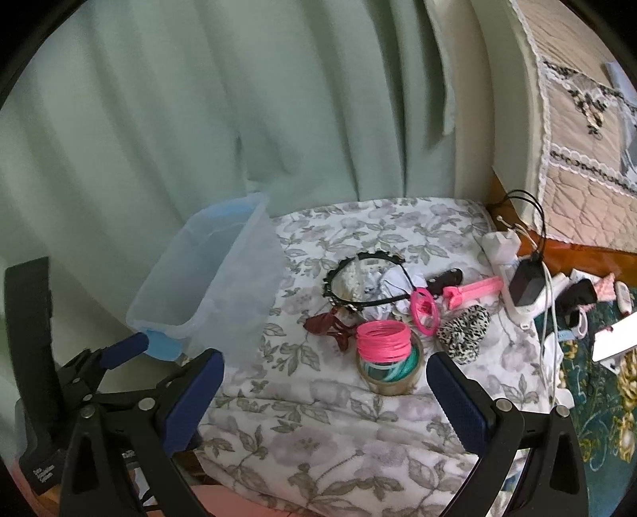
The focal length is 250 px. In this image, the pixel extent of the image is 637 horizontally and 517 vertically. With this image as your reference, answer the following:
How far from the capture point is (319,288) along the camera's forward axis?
0.456m

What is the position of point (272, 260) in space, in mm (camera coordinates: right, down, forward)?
(-98, -37, 465)

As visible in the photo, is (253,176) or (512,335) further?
(253,176)

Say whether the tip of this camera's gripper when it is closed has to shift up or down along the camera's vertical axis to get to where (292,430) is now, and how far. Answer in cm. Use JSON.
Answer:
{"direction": "down", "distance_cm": 14.3}

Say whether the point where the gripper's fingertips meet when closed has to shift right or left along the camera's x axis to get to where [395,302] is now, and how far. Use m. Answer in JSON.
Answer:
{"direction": "right", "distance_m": 0.097}

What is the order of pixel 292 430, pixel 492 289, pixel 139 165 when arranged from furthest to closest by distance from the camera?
pixel 139 165 > pixel 492 289 > pixel 292 430

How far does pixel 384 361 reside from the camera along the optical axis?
9.85 inches

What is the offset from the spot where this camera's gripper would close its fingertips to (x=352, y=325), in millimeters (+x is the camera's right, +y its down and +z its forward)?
(44, 31, 231)

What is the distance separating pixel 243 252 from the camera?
1.174 feet

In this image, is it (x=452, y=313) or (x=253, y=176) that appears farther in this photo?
(x=253, y=176)

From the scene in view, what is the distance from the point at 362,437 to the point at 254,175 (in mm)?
626

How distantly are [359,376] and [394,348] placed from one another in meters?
0.102

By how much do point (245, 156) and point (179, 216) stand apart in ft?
0.741

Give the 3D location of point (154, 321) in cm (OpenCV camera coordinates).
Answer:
(-30.7, 7.6, 36.4)

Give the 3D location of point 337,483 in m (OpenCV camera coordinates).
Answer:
(0.014, 0.203, 0.181)

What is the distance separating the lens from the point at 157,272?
1.279 ft

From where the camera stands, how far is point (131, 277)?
1.292ft

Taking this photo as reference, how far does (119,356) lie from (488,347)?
43.5cm

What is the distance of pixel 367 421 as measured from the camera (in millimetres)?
267

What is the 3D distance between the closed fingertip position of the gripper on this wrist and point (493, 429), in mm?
94

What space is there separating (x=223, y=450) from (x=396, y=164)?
60.4cm

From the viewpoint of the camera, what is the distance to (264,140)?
477 millimetres

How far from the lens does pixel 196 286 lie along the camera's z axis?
48.8cm

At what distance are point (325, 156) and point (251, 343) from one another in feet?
1.400

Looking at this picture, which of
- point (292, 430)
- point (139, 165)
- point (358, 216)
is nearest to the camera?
point (292, 430)

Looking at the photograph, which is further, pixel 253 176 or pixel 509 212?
pixel 253 176

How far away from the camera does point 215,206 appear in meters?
0.472
